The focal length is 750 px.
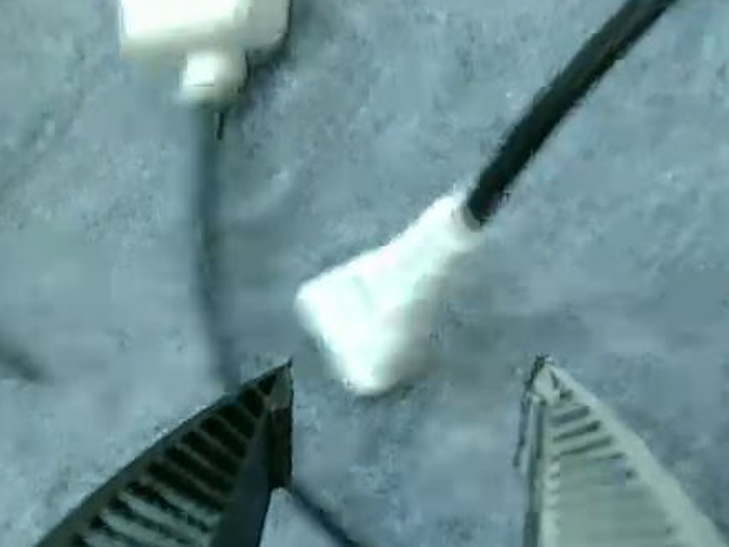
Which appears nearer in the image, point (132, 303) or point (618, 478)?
point (618, 478)

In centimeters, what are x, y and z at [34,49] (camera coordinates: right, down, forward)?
(-6.9, -4.7, 15.4)

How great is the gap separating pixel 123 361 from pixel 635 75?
115mm

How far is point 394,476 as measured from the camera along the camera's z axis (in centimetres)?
14.9

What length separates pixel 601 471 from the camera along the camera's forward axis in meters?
0.098

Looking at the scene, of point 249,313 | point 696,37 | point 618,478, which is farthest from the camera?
point 249,313

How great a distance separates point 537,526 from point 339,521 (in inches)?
2.77

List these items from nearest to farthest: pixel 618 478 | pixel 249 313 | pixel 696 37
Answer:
pixel 618 478 < pixel 696 37 < pixel 249 313

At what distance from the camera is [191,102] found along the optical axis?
0.483 ft

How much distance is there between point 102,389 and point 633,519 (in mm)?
113

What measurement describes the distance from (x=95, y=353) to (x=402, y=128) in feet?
0.265

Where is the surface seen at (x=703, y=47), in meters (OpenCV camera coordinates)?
(0.057, -0.038, 0.126)

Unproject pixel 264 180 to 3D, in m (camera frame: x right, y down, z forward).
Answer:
(-0.020, -0.018, 0.146)

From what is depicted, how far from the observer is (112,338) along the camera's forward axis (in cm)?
15.8

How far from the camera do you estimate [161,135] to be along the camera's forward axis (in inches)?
5.90

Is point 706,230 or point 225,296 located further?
point 225,296

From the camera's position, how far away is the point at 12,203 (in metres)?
0.159

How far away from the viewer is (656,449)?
0.452 feet

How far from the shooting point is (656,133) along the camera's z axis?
0.130 meters

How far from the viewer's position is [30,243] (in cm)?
15.9

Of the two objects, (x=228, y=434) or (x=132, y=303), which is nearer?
(x=228, y=434)

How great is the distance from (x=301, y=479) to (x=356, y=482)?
1.1cm
